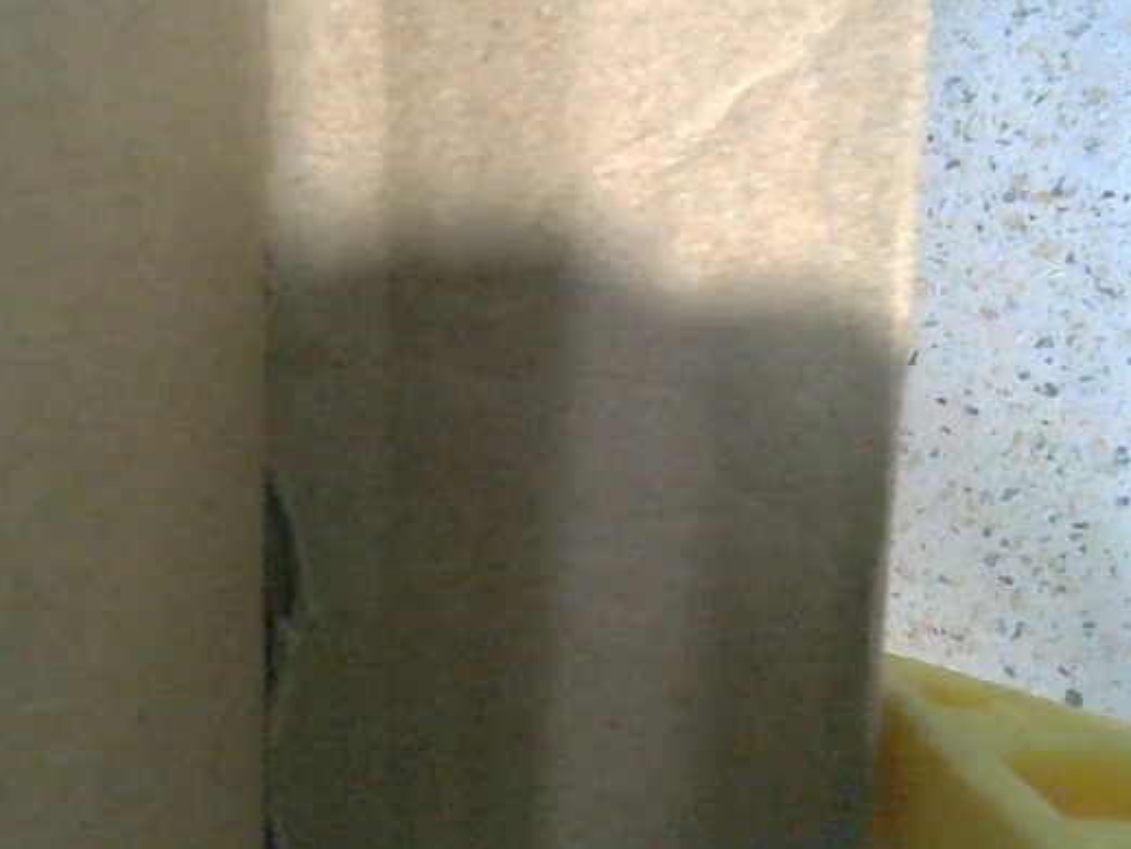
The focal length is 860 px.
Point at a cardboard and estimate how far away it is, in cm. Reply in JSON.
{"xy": [598, 103], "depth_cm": 6.2}
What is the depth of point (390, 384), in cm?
6.7
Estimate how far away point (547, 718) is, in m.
0.07
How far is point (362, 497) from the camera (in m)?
0.07
